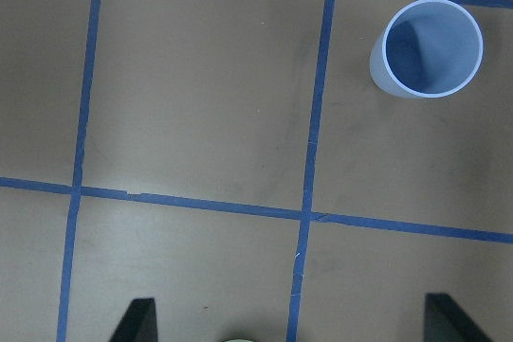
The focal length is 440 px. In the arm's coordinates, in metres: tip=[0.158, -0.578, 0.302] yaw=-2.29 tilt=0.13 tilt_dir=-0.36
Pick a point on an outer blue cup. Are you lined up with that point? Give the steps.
Outer blue cup: at (427, 54)
Spot straight below the gripper: (281, 210)
Offset right in the picture ≈ 0.146 m
Offset up in the picture ≈ 0.155 m
Picture right, in the arm's axes = (cos(yaw), sin(yaw)) = (cos(-2.29), sin(-2.29)) = (-0.659, -0.752)
Picture up, in the arm's axes = (-sin(yaw), cos(yaw)) = (0.752, -0.659)
Move = offset right × picture right + offset up × picture up = 0.146 × (-0.659, -0.752) + 0.155 × (0.752, -0.659) = (0.020, -0.212) m
Target = tip + move = (0.158, -0.578) + (0.020, -0.212) = (0.178, -0.790) m
Length of the move = √(0.020² + (-0.212)²) = 0.213 m
Lined up (within 0.02 m)? 0.213 ≥ 0.02, so no
